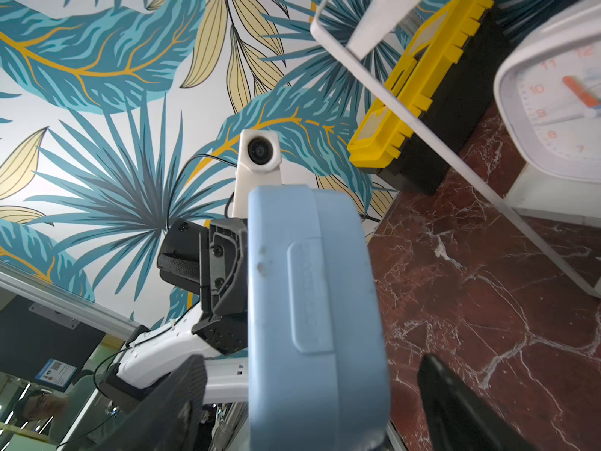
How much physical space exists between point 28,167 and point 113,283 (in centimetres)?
28.5

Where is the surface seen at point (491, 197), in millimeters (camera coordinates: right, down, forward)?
(152, -21, 195)

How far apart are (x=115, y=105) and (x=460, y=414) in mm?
730

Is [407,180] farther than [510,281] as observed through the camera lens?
Yes

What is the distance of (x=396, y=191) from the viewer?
2.429ft

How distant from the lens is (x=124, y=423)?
0.219 feet

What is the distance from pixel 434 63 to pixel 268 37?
38.1 centimetres

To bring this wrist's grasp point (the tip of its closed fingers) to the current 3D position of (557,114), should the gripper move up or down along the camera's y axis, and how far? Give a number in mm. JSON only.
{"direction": "up", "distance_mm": 113}

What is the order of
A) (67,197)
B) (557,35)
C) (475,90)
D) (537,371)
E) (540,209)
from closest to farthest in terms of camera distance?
(557,35)
(540,209)
(537,371)
(475,90)
(67,197)

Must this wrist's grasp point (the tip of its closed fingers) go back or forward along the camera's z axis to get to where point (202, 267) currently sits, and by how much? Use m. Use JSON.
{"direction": "forward", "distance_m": 0.122}

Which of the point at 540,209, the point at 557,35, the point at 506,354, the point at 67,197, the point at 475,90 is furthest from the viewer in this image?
the point at 67,197

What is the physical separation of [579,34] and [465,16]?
485 millimetres

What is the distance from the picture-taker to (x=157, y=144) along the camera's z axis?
596 mm

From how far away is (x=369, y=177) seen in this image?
71.6cm

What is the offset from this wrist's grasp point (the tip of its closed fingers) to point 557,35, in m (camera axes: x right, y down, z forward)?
(0.121, -0.135, 0.021)

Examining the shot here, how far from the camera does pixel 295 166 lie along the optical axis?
670 millimetres

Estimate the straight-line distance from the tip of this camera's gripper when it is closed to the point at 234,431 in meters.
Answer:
0.89

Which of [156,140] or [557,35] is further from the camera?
[156,140]

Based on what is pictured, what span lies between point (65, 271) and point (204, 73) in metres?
0.54

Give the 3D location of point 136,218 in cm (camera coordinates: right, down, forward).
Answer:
(-38.9, -1.6, 61.9)

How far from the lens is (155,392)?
77mm

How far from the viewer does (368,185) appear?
0.72 m

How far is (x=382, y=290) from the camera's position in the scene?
0.53 metres

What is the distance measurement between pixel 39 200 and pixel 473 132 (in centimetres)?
94.7

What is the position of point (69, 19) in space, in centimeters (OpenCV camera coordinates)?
(-46.5, -38.7, 52.3)

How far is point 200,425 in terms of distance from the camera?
107.2 cm

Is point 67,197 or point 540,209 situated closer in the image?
point 540,209
